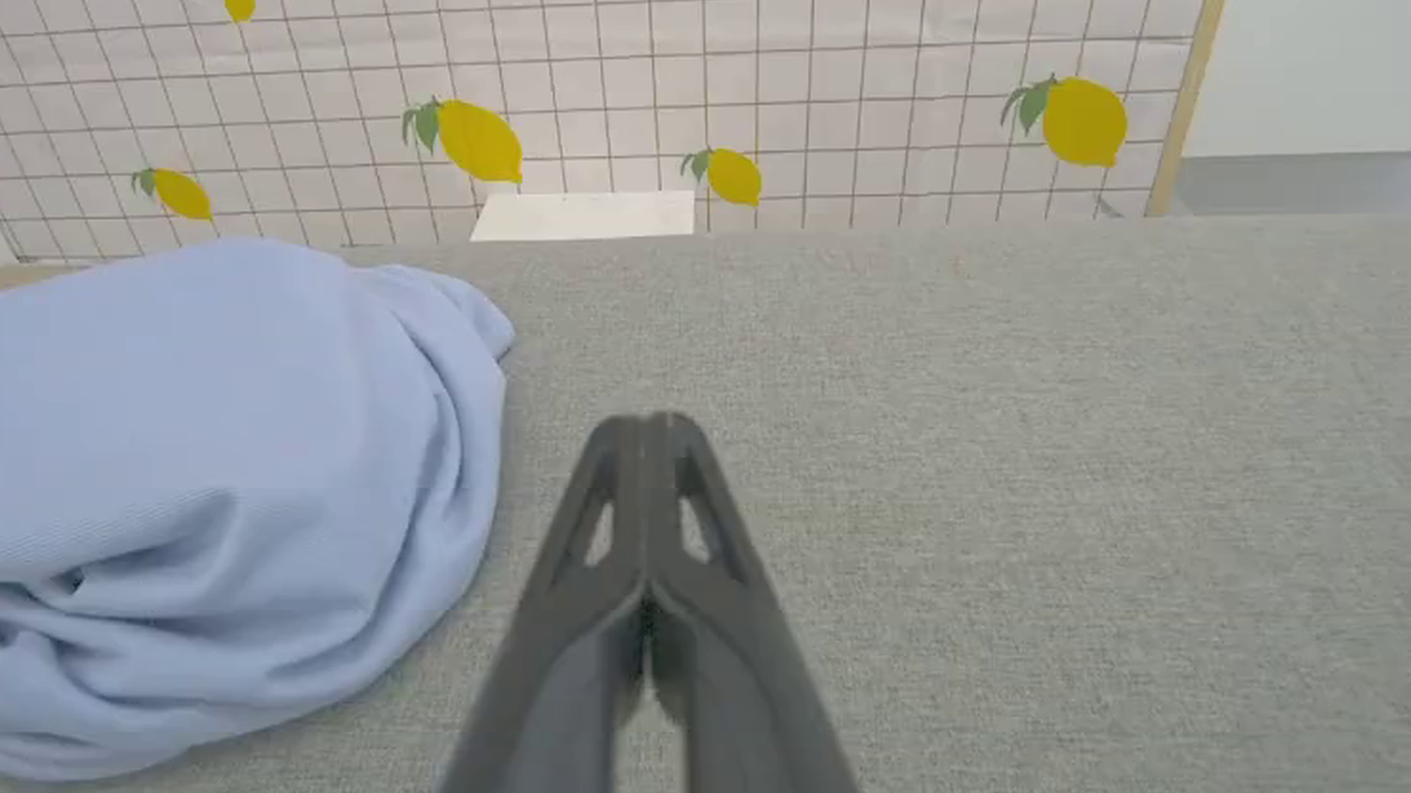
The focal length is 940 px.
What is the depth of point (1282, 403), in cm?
31.3
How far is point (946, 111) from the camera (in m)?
0.904
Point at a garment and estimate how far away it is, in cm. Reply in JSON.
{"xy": [134, 475], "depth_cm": 22.6}
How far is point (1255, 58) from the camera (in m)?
1.015
